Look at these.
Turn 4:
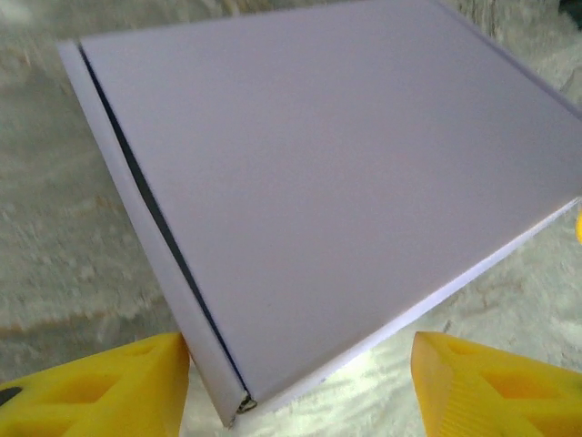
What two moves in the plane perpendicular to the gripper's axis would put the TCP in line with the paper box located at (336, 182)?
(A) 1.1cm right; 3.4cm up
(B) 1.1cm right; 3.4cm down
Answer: (A) 1.1cm right; 3.4cm up
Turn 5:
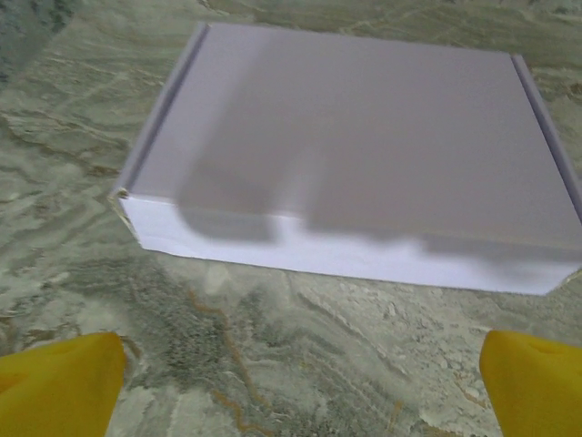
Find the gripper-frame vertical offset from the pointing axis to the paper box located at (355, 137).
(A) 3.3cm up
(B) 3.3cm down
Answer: (A) 3.3cm up
